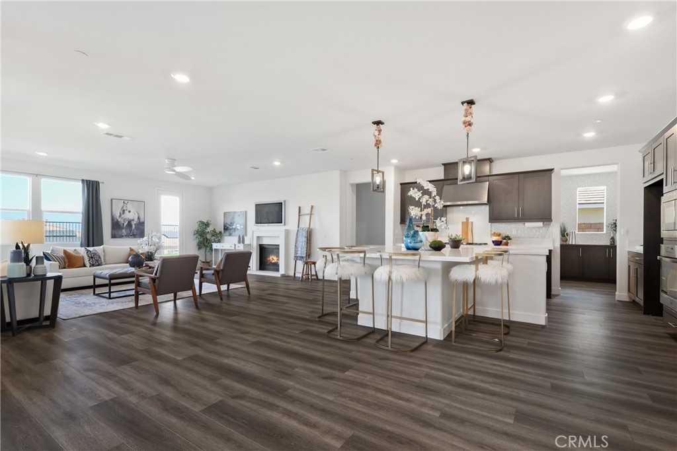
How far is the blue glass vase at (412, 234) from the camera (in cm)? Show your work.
Edge pixels: (412, 218), (411, 250)
True size ≈ 38.9 cm
Apparent size = √((412 − 411)² + (250 − 218)²) = 32 px
Focal length ≈ 330 px
Depth = focal length × true size / apparent size = 330 × 38.9 / 32 = 401.2 cm
